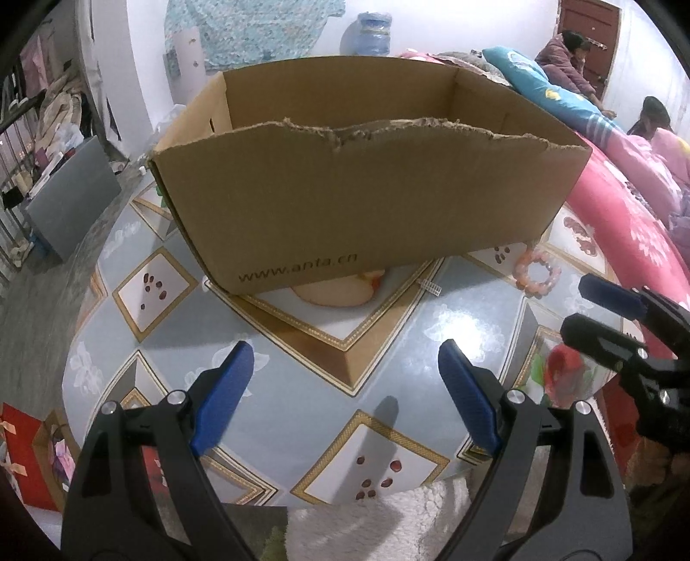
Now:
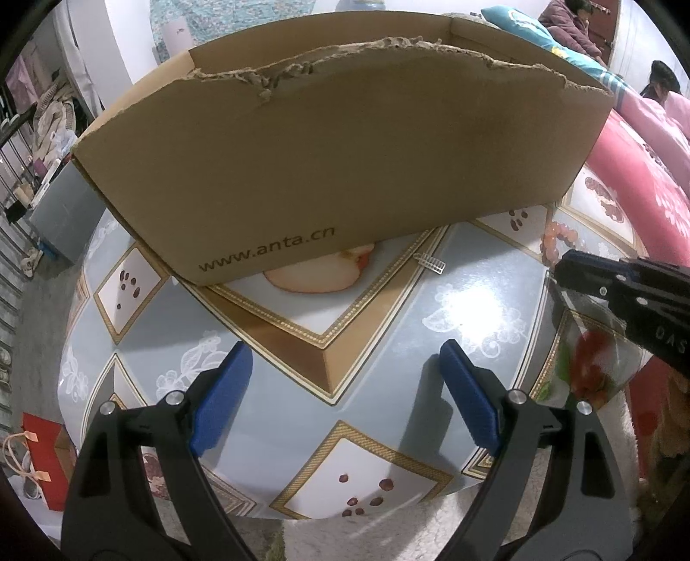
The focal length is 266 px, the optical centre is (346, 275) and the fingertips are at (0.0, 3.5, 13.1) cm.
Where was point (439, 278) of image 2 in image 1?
[437, 300]
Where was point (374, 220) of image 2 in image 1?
[389, 251]
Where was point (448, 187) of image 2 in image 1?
[448, 228]
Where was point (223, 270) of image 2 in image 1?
[258, 282]
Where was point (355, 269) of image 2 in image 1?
[369, 288]
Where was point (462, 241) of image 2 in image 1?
[455, 270]
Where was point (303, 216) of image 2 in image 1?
[336, 244]
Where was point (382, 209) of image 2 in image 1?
[396, 242]
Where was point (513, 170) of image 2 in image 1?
[499, 214]
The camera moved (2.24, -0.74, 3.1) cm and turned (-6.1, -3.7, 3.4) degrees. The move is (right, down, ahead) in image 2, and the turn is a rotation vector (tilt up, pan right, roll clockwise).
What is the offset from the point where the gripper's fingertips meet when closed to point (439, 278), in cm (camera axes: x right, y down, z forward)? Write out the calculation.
Same point in image 1: (437, 300)
Lens distortion: small
Corrected for the turn = (437, 300) rotated by (6.1, 3.7, -3.4) degrees = (457, 266)
Disparity in x = 457 - 439 = 18 px
Pixels from centre = 457 - 346 = 111 px
Depth = (focal length × move right - pixels from centre × move ahead) / disparity = (266 × 2.24 - 111 × 3.1) / 18 = (595.84 - 344.1) / 18 = 251.74 / 18 = 14.0 cm
Right of the camera ≈ 5.2 cm
Down from the camera ≈ 0.2 cm
From the fingertips = (right, down, depth) - fingertips = (5.2, 0.2, 14.0) - (0.0, 3.5, 13.1) = (5.2, -3.3, 0.9) cm
Would the fingertips close on that exact spot? no
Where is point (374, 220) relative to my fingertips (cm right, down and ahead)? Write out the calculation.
Same point in image 1: (389, 251)
Lens distortion: small
Corrected for the turn = (389, 251) rotated by (6.1, 3.7, -3.4) degrees = (405, 218)
Disparity in x = 405 - 374 = 31 px
Pixels from centre = 405 - 346 = 59 px
Depth = (focal length × move right - pixels from centre × move ahead) / disparity = (266 × 2.24 - 59 × 3.1) / 31 = (595.84 - 182.9) / 31 = 412.94 / 31 = 13.3 cm
Right of the camera = (x - centre x) × depth / focal length = (374 - 346) × 13.3 / 266 = 1.4 cm
Down from the camera = (y - centre y) × depth / focal length = (220 - 275) × 13.3 / 266 = -2.8 cm
From the fingertips = (right, down, depth) - fingertips = (1.4, -2.8, 13.3) - (0.0, 3.5, 13.1) = (1.4, -6.3, 0.2) cm
Would the fingertips close on that exact spot? no
